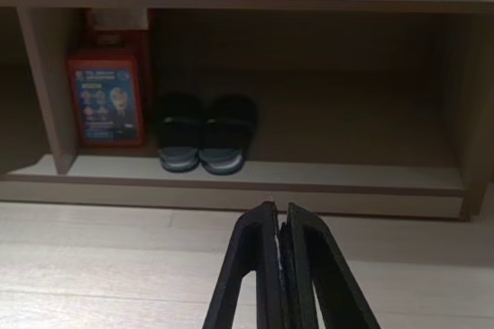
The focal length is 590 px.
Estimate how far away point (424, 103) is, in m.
1.35
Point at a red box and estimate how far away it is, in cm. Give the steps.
Pixel: (100, 67)
Edges: (100, 47), (111, 146)
Size in pixels = sqrt((111 - 100)^2 + (146 - 47)^2) = 100 px
Real size: about 19.7 cm
Depth = focal length * real size / size in pixels = 590 * 19.7 / 100 = 116.2 cm
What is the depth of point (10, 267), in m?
1.08
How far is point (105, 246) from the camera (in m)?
1.12
